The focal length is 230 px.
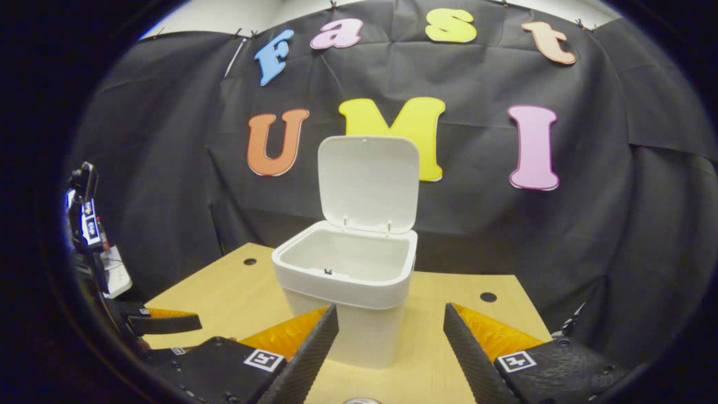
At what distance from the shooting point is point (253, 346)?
79 millimetres

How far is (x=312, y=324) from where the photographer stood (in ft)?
0.368

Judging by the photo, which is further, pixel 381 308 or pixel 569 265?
pixel 569 265

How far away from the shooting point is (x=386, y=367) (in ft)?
1.024

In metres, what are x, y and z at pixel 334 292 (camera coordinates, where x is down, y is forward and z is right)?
(0.123, 0.248, -0.034)

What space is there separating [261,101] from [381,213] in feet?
2.743

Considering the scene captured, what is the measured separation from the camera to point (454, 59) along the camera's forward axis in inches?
21.68

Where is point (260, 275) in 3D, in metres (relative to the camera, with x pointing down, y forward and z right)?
(0.269, 0.651, -0.339)

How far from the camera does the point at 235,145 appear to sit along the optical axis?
87.5 cm

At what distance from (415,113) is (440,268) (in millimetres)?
590

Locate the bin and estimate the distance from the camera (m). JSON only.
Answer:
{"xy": [350, 301], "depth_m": 0.245}

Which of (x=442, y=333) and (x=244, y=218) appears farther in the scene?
(x=244, y=218)

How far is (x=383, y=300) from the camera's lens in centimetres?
23.7

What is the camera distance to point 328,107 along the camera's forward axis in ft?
2.373

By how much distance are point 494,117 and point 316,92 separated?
62.6cm

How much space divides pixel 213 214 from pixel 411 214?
104.8cm

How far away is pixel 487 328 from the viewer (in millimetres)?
86

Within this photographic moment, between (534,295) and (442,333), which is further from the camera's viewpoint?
(534,295)
